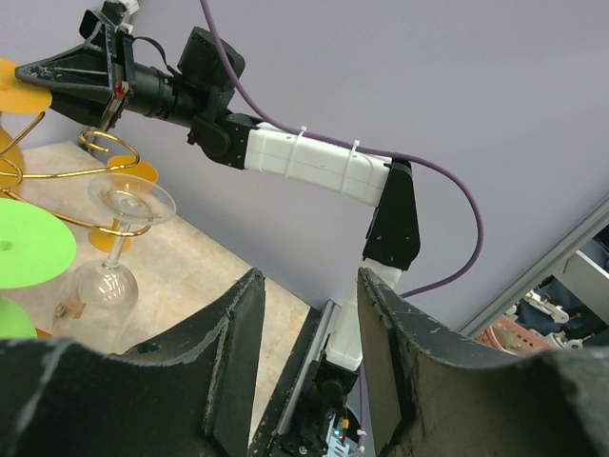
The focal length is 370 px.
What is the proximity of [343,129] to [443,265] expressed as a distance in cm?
36.6

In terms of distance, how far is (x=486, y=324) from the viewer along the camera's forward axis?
2.720 feet

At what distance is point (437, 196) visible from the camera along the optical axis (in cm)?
76.2

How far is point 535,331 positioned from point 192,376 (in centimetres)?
150.7

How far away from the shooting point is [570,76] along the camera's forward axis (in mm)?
628

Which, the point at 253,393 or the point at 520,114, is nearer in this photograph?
the point at 253,393

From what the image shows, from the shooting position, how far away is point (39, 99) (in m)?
0.356

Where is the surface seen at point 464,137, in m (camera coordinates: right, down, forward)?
(0.297, -0.175, 0.708)

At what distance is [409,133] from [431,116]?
0.051 m

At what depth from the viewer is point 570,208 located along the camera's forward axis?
0.708 m

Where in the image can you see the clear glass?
(119, 238)

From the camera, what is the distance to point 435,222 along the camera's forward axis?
784 millimetres

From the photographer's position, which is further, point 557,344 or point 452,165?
point 557,344

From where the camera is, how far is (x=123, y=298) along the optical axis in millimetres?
353

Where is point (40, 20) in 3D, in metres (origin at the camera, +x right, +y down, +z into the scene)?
(-0.483, -0.374, 0.661)

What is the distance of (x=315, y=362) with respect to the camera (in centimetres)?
74.5

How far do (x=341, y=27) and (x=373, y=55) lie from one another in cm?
8.0

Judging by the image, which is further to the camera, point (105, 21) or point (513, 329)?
point (513, 329)
